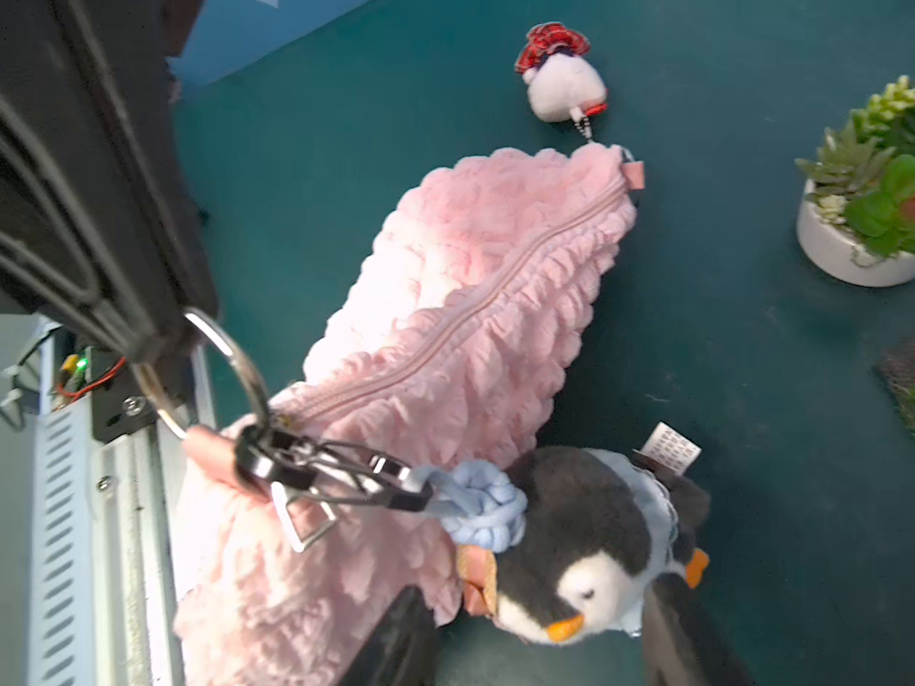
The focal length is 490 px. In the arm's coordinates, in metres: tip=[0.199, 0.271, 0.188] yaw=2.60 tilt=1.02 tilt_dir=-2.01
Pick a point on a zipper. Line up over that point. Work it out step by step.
Zipper: pixel (488, 290)
Where the gripper would land: (593, 651)
Offset right in the picture ≈ -0.036 m
Offset up in the picture ≈ 0.138 m
Picture right, in the arm's axes = (cos(yaw), sin(yaw)) = (cos(2.60), sin(2.60)) = (-0.857, 0.516)
Picture up, in the arm's axes = (-sin(yaw), cos(yaw)) = (-0.516, -0.857)
Move = offset right × picture right + offset up × picture up = -0.036 × (-0.857, 0.516) + 0.138 × (-0.516, -0.857) = (-0.040, -0.137) m
Target = tip + move = (0.199, 0.271) + (-0.040, -0.137) = (0.159, 0.134) m
Distance to move = √((-0.040)² + (-0.137)²) = 0.143 m
Lined up before the move (within 0.02 m)? 0.143 ≥ 0.02, so no
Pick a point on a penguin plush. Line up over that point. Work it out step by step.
Penguin plush: pixel (614, 515)
Where the gripper would land: (593, 651)
Offset right in the picture ≈ 0.015 m
Offset up in the picture ≈ 0.038 m
Picture right, in the arm's axes = (cos(yaw), sin(yaw)) = (cos(2.60), sin(2.60)) = (-0.857, 0.516)
Picture up, in the arm's axes = (-sin(yaw), cos(yaw)) = (-0.516, -0.857)
Move = offset right × picture right + offset up × picture up = 0.015 × (-0.857, 0.516) + 0.038 × (-0.516, -0.857) = (-0.032, -0.025) m
Target = tip + move = (0.199, 0.271) + (-0.032, -0.025) = (0.167, 0.246) m
Distance to move = √((-0.032)² + (-0.025)²) = 0.041 m
Lined up before the move (within 0.02 m)? 0.041 ≥ 0.02, so no
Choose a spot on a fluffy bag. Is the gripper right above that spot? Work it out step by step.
Fluffy bag: pixel (444, 353)
Where the gripper would land: (593, 651)
Offset right in the picture ≈ -0.051 m
Offset up in the picture ≈ 0.101 m
Picture right, in the arm's axes = (cos(yaw), sin(yaw)) = (cos(2.60), sin(2.60)) = (-0.857, 0.516)
Picture up, in the arm's axes = (-sin(yaw), cos(yaw)) = (-0.516, -0.857)
Move = offset right × picture right + offset up × picture up = -0.051 × (-0.857, 0.516) + 0.101 × (-0.516, -0.857) = (-0.008, -0.113) m
Target = tip + move = (0.199, 0.271) + (-0.008, -0.113) = (0.191, 0.158) m
Distance to move = √((-0.008)² + (-0.113)²) = 0.113 m
Lined up (within 0.02 m)? 0.113 ≥ 0.02, so no
